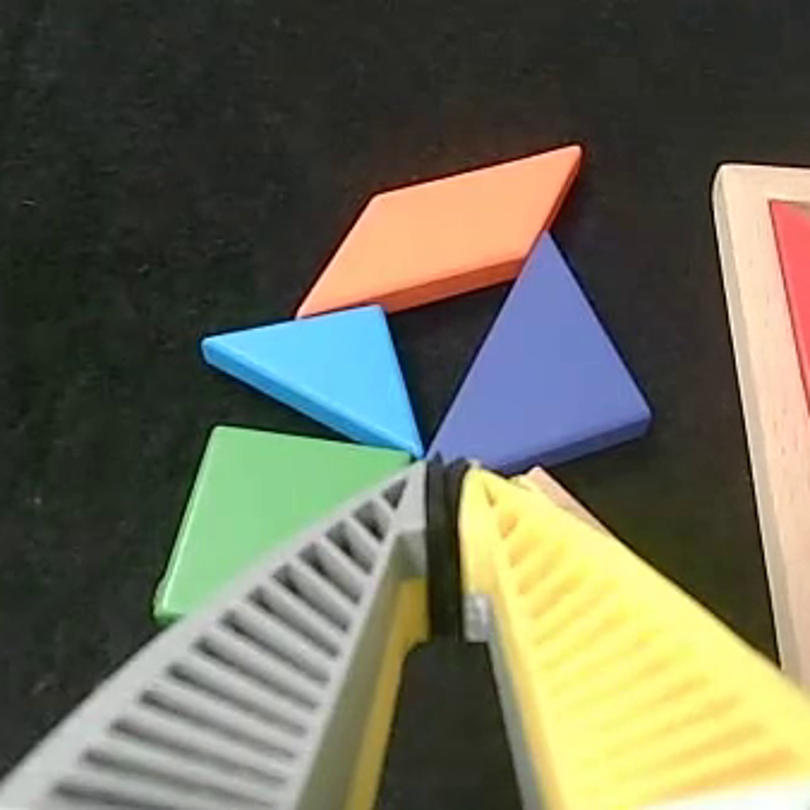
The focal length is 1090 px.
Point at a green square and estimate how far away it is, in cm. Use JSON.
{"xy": [252, 504], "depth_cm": 17.5}
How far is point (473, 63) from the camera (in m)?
0.251
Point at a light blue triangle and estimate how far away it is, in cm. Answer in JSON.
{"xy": [331, 379], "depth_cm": 19.0}
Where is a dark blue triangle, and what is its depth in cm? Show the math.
Location: (545, 379)
Edge pixels: (484, 342), (647, 429)
Span in the image = sqrt((647 - 484)**2 + (429 - 342)**2) = 185 px
Real span ~ 3.3 cm
Distance = focal length * real span / span in the image = 1090 * 3.3 / 185 = 19.4 cm
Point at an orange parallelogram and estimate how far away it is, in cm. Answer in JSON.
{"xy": [451, 228], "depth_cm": 21.3}
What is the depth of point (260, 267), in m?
0.213
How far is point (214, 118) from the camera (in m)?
0.234
